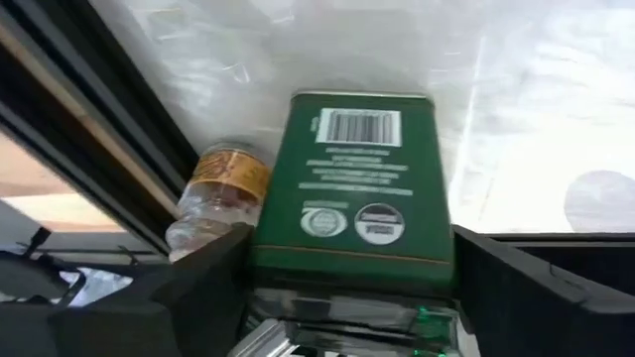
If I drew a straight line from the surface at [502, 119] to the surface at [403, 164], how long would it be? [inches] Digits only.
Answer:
2.4
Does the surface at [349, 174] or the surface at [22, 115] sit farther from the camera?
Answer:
surface at [22, 115]
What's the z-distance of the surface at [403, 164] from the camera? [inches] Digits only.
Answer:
4.0
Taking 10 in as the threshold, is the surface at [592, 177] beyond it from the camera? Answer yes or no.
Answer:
No
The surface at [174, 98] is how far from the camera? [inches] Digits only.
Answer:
5.8
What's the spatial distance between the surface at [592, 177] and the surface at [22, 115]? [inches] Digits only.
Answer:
10.3
